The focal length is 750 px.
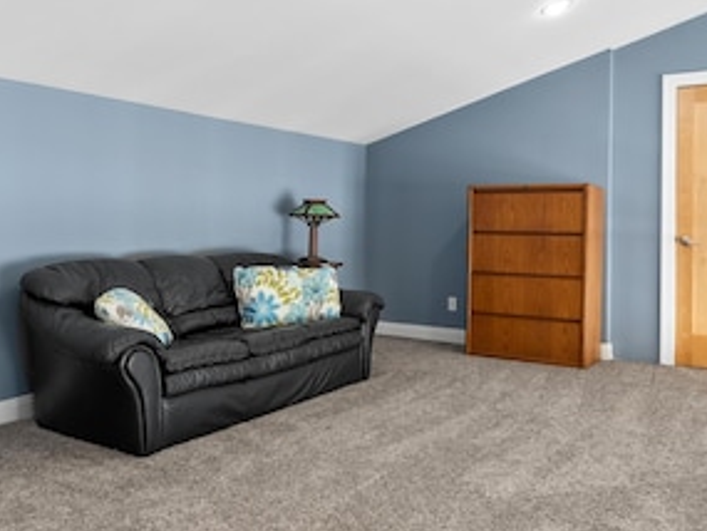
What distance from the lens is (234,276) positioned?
4.55 meters

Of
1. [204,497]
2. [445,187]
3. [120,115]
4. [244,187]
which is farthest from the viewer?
[445,187]

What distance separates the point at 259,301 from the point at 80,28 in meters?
1.82

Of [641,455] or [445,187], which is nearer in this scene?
[641,455]

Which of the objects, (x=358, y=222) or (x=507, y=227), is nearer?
(x=507, y=227)

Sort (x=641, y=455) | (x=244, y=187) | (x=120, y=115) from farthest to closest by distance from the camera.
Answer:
(x=244, y=187) → (x=120, y=115) → (x=641, y=455)

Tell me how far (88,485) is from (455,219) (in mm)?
4073

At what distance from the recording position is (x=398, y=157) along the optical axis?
21.4 ft

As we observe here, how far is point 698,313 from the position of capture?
543cm

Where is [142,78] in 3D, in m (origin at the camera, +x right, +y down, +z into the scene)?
(-1.18, -1.05, 4.03)

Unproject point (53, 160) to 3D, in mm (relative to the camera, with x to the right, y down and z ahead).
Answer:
(-1604, -565, 3834)

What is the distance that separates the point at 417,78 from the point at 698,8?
1.91 metres

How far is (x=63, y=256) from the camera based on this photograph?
12.9 ft

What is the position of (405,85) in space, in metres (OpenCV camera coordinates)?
(0.36, -1.31, 5.40)

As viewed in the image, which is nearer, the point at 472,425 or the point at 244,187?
the point at 472,425

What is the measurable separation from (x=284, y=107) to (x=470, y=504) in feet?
10.5

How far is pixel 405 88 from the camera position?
5.45 meters

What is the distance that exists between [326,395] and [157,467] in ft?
4.68

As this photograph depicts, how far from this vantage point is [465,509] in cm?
274

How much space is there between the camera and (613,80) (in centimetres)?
561

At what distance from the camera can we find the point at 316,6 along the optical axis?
3.82 metres

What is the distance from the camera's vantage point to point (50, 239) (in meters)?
3.84

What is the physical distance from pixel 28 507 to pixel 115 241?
1.95m
